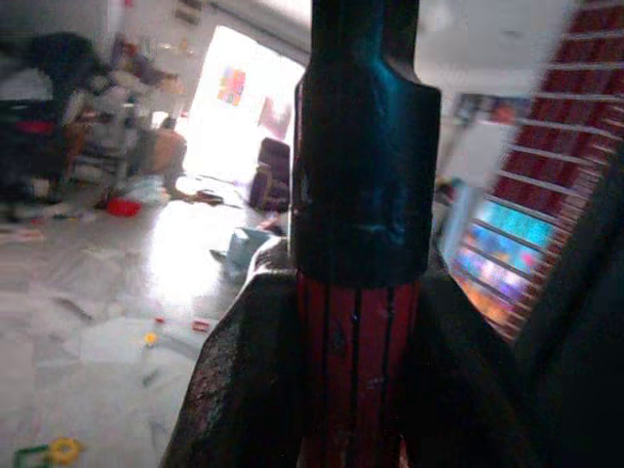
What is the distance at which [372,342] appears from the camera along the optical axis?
6.3 cm

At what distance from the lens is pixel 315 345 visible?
0.066m

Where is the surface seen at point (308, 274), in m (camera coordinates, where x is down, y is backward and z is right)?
(0.007, -0.064, -0.001)

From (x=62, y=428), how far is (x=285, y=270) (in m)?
1.155

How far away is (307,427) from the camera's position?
71mm

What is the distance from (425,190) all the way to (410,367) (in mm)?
29

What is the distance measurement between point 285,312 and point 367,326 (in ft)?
0.044

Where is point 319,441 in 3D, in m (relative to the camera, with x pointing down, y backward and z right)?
(0.038, -0.071, 0.001)

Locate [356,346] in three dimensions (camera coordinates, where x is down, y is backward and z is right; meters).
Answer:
(0.018, -0.063, 0.007)

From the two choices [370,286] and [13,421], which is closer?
[370,286]

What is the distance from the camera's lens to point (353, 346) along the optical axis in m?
0.063

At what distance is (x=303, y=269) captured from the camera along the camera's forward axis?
0.212 ft

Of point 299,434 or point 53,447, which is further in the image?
point 53,447

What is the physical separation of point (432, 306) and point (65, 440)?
115.3cm

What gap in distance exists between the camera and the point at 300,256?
2.55 inches

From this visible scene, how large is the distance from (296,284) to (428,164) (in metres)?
0.029

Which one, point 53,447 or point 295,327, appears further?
point 53,447

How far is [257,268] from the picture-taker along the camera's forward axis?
0.074 metres

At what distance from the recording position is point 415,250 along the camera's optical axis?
6.1cm

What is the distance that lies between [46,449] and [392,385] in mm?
1132

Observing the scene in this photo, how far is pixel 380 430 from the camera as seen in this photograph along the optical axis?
0.224 feet
